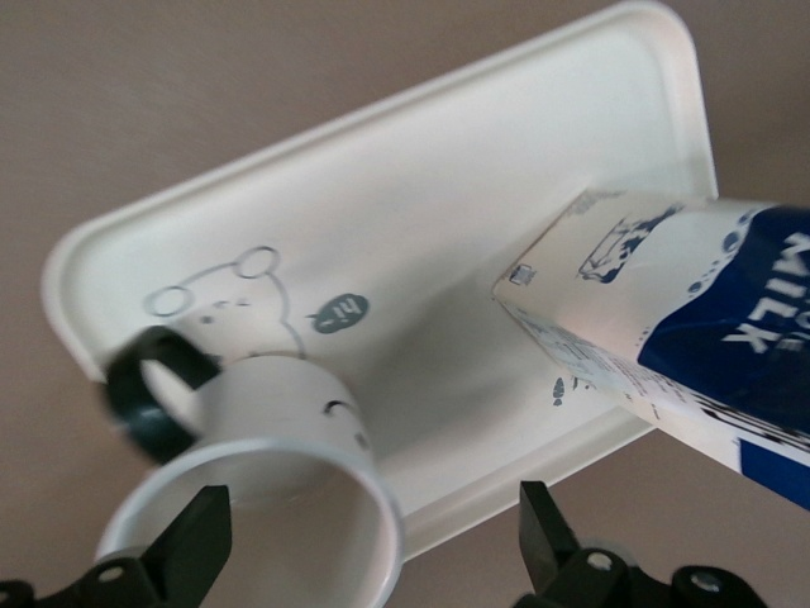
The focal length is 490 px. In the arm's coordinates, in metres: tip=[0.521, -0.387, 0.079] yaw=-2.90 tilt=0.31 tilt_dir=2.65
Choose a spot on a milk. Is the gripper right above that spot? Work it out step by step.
Milk: at (684, 337)
Going straight down, the gripper lands at: (377, 492)
Gap right in the picture ~ 0.087 m
Gap up in the picture ~ 0.057 m
Picture right, in the arm's axes = (cos(yaw), sin(yaw)) = (cos(-2.90), sin(-2.90)) = (-0.971, -0.239)
Picture up, in the arm's axes = (-sin(yaw), cos(yaw)) = (0.239, -0.971)
Move = gap right * picture right + gap up * picture up = 0.087 * (-0.971, -0.239) + 0.057 * (0.239, -0.971) = (-0.071, -0.076) m
Goal = tip + move = (0.521, -0.387) + (-0.071, -0.076) = (0.450, -0.463) m
Length of the move = sqrt((-0.071)**2 + (-0.076)**2) = 0.104 m
Lined up (within 0.02 m)? 0.104 >= 0.02, so no
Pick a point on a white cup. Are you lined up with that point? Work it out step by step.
White cup: at (272, 418)
Going straight down, the gripper lands at: (377, 492)
Gap right in the picture ~ -0.032 m
Gap up in the picture ~ 0.024 m
Picture right, in the arm's axes = (cos(yaw), sin(yaw)) = (cos(-2.90), sin(-2.90)) = (-0.971, -0.239)
Picture up, in the arm's axes = (-sin(yaw), cos(yaw)) = (0.239, -0.971)
Move = gap right * picture right + gap up * picture up = -0.032 * (-0.971, -0.239) + 0.024 * (0.239, -0.971) = (0.037, -0.016) m
Goal = tip + move = (0.521, -0.387) + (0.037, -0.016) = (0.558, -0.403) m
Length of the move = sqrt(0.037**2 + (-0.016)**2) = 0.040 m
Lined up (within 0.02 m)? 0.040 >= 0.02, so no
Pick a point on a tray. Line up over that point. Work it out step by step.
Tray: at (418, 242)
Going straight down, the gripper lands at: (377, 492)
Gap right in the picture ~ 0.037 m
Gap up in the picture ~ 0.070 m
Picture right, in the arm's axes = (cos(yaw), sin(yaw)) = (cos(-2.90), sin(-2.90)) = (-0.971, -0.239)
Picture up, in the arm's axes = (-sin(yaw), cos(yaw)) = (0.239, -0.971)
Move = gap right * picture right + gap up * picture up = 0.037 * (-0.971, -0.239) + 0.070 * (0.239, -0.971) = (-0.019, -0.077) m
Goal = tip + move = (0.521, -0.387) + (-0.019, -0.077) = (0.502, -0.464) m
Length of the move = sqrt((-0.019)**2 + (-0.077)**2) = 0.079 m
Lined up before the move (within 0.02 m)? 0.079 >= 0.02, so no
